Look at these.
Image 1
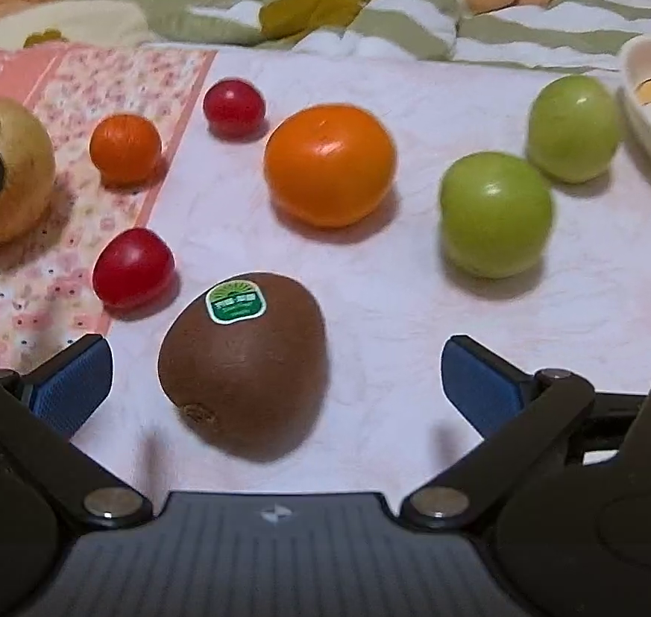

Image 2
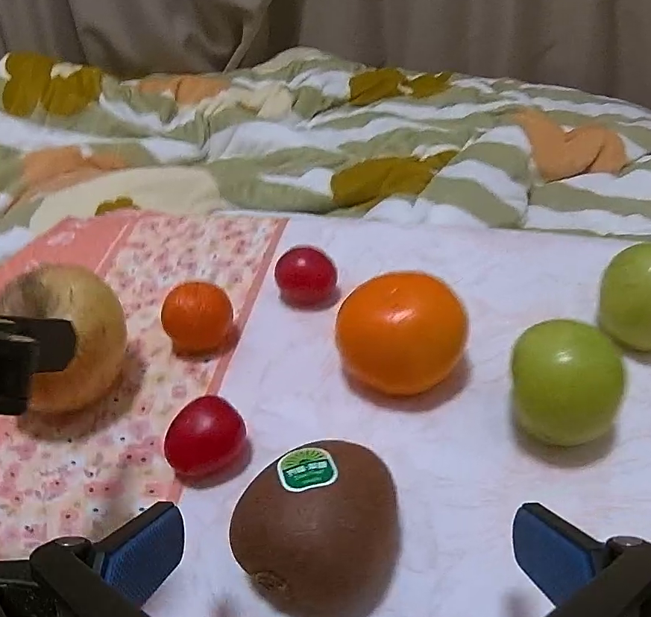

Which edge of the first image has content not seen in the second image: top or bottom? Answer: bottom
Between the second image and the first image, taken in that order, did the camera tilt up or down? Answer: down
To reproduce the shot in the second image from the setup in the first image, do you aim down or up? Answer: up
